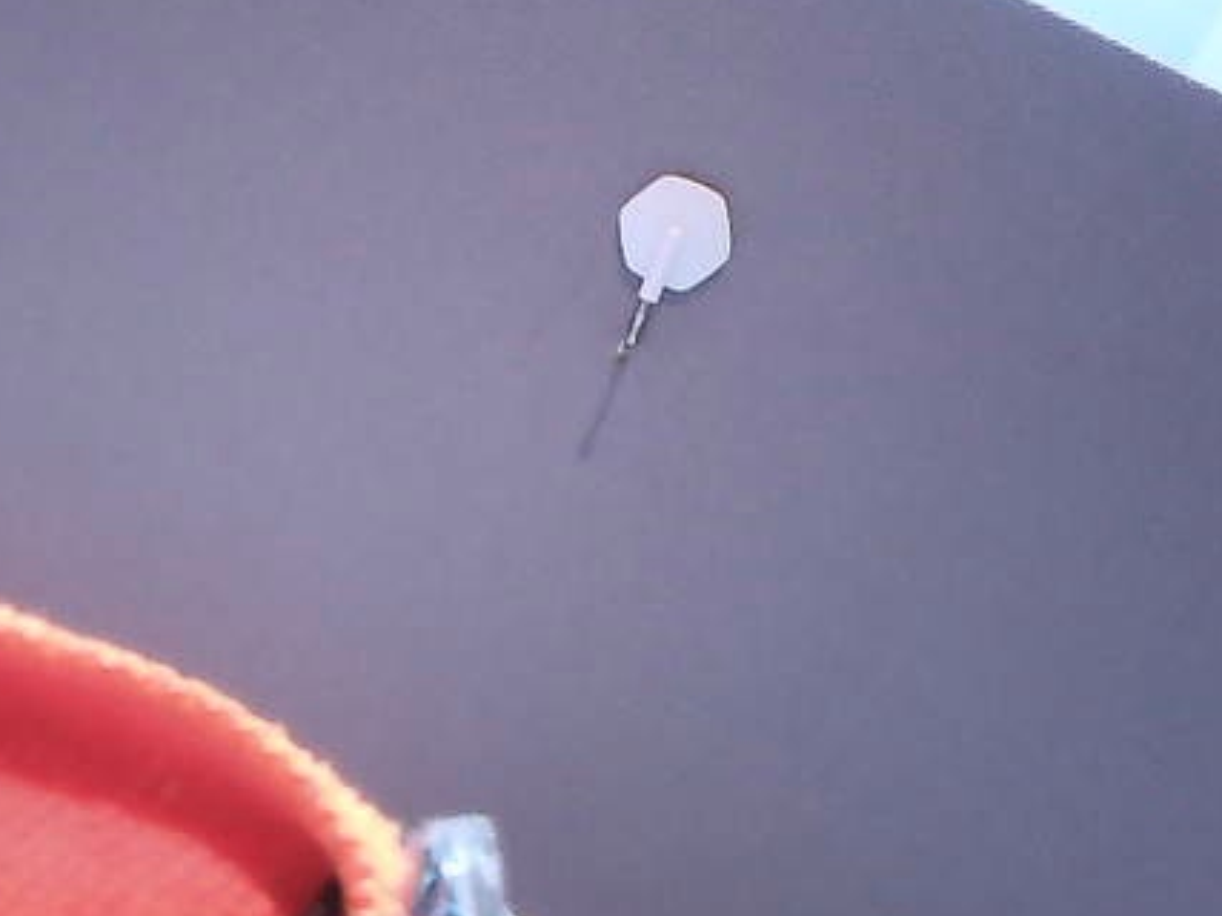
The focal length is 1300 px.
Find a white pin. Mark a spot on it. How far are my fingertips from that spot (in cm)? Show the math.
Where the fingertips would meet: pixel (399, 877), depth: about 9.6 cm
White pin: pixel (673, 233), depth: about 35.6 cm
Forward = object depth - fingertip depth = 35.6 - 9.6 = 26.0 cm
Right of the fingertips: about 5.1 cm
Down from the fingertips: about -7.5 cm
Straight-line distance = sqrt(forward^2 + right^2 + down^2) = sqrt(26.0^2 + 5.1^2 + (-7.5)^2) = 27.5 cm
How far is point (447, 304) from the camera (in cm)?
37.7
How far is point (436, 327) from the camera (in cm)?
37.9
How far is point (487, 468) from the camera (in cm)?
38.9
